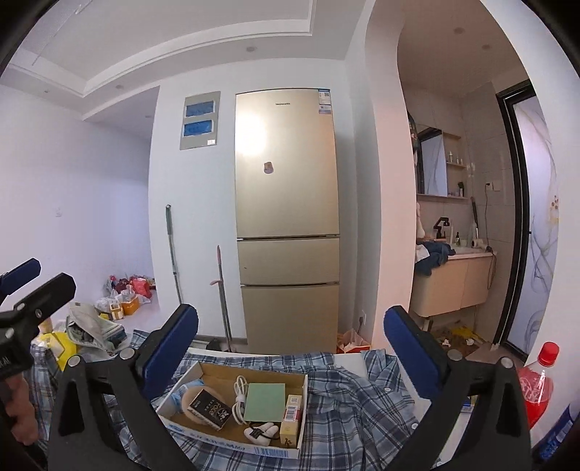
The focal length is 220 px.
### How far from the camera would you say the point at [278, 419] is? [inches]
From where the picture was taken, the point at [278, 419] is about 11.0 in away.

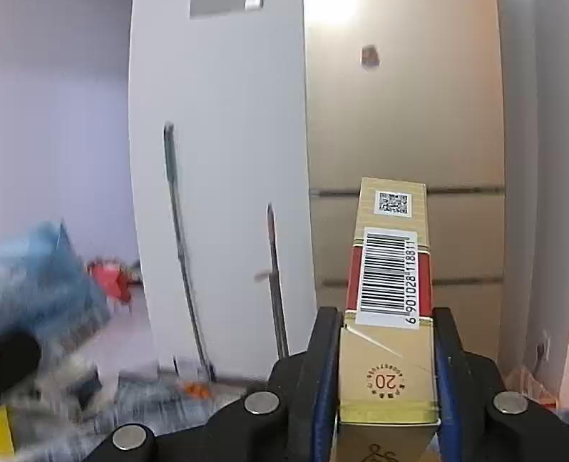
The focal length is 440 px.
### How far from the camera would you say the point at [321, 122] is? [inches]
From where the picture was taken, the point at [321, 122] is about 44.2 in away.

